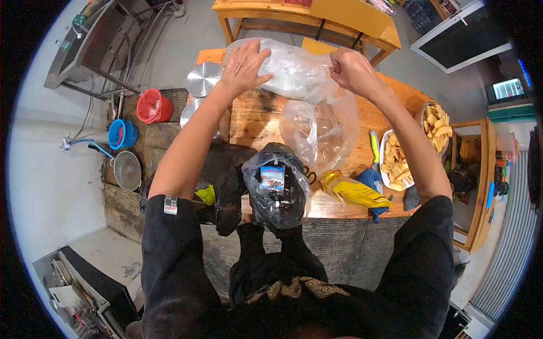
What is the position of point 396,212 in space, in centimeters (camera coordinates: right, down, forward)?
(51.4, 18.2, 60.3)

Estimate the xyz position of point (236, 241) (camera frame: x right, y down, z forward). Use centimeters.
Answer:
(-31.9, 56.9, 128.4)

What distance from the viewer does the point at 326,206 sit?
56.1cm

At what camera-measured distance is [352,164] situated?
566mm

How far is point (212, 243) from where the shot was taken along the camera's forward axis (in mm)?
1292

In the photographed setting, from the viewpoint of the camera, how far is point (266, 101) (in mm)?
545

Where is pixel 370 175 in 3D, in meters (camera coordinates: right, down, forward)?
(0.340, 0.017, 0.562)

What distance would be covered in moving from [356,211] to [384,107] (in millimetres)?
449

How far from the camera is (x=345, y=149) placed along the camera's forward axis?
1.101ft

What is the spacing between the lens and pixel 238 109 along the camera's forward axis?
21.08 inches

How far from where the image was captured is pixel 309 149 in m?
0.306

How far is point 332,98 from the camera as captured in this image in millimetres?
365

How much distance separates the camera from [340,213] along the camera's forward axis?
1.875 feet
